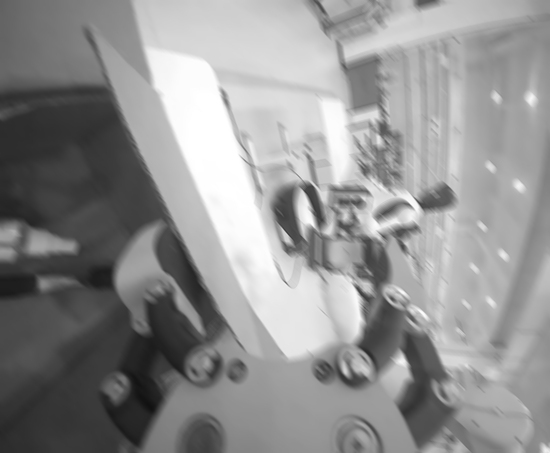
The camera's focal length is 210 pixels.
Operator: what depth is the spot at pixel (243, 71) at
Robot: around 1.66 m
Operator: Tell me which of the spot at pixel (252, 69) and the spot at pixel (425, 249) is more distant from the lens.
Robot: the spot at pixel (425, 249)
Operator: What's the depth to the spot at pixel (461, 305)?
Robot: around 8.26 m
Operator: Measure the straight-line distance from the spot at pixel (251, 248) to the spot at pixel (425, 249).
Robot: around 10.03 m
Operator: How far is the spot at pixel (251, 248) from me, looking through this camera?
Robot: around 0.55 m
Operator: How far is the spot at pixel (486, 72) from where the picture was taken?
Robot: around 5.43 m
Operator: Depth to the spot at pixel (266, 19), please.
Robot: around 2.06 m
